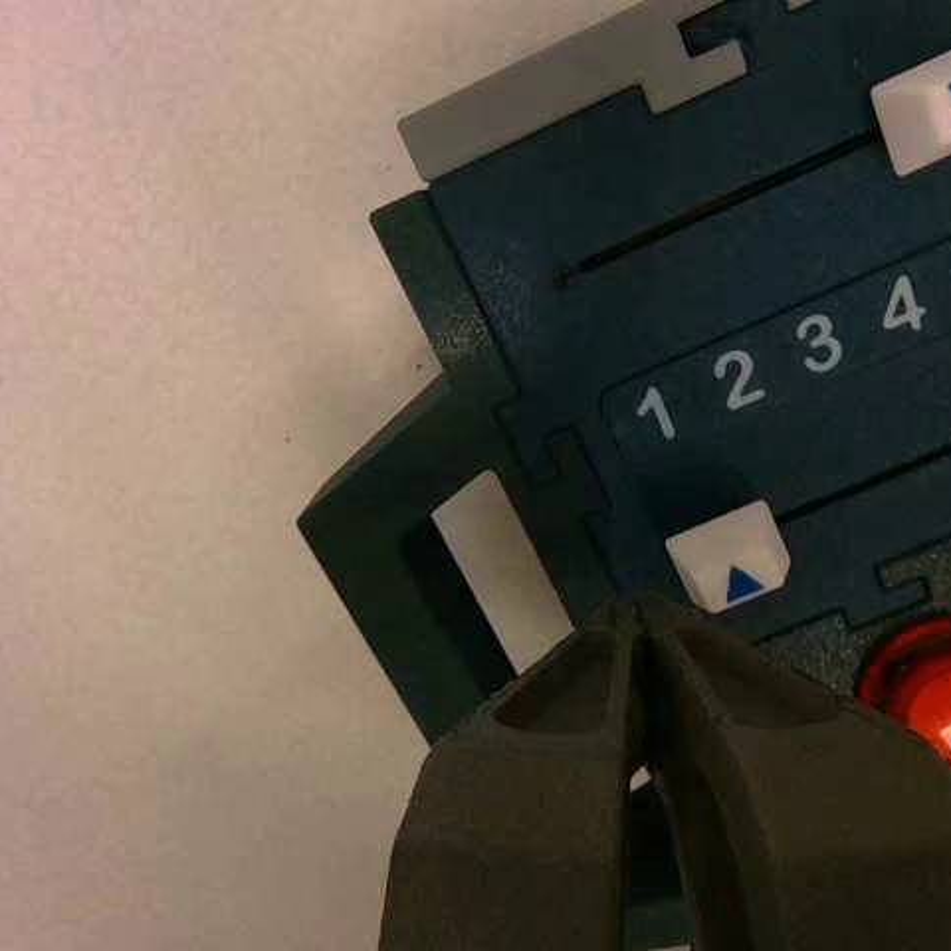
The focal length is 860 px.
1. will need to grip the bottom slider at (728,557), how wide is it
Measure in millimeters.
19 millimeters, roughly.
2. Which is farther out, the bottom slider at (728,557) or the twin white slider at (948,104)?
The bottom slider, by depth.
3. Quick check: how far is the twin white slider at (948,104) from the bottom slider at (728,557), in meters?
The distance is about 0.075 meters.
